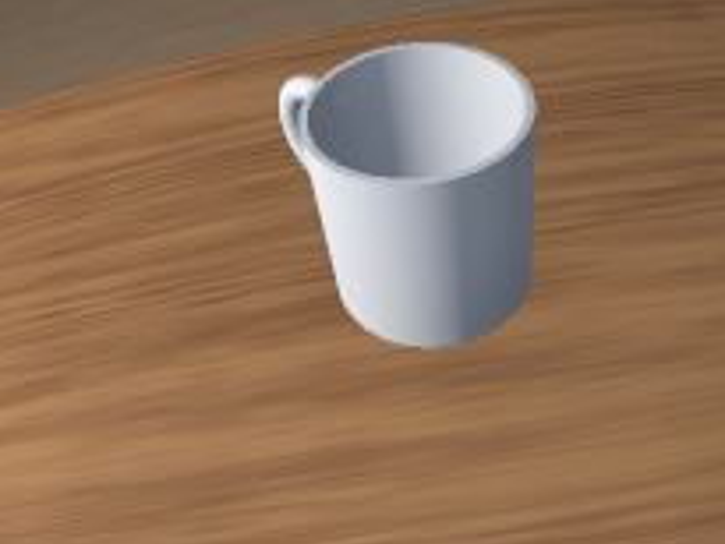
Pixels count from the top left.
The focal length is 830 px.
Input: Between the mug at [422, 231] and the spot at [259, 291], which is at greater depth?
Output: the spot at [259, 291]
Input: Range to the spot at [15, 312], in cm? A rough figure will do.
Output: ~35 centimetres
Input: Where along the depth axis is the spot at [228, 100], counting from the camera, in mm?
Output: ~431 millimetres
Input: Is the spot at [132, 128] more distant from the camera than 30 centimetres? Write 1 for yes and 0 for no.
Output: 1
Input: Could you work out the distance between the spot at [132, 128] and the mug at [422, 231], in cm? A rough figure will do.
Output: ~23 centimetres
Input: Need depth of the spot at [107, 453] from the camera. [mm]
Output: ~294 millimetres
